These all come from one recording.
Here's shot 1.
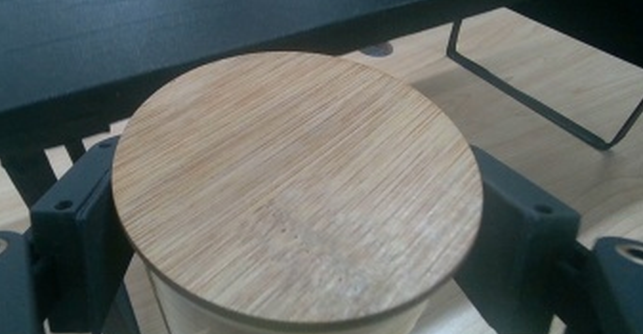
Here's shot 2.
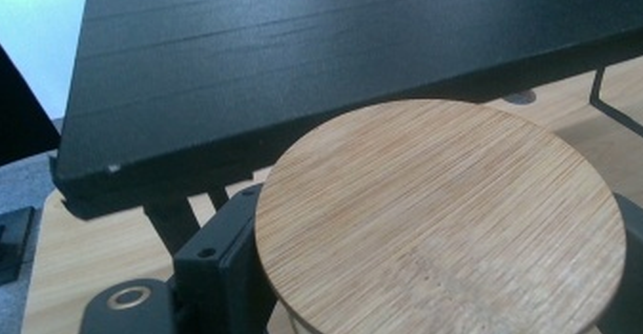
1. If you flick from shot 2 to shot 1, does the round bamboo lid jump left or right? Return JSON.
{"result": "left"}
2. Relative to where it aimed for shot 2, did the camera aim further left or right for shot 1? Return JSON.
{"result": "right"}
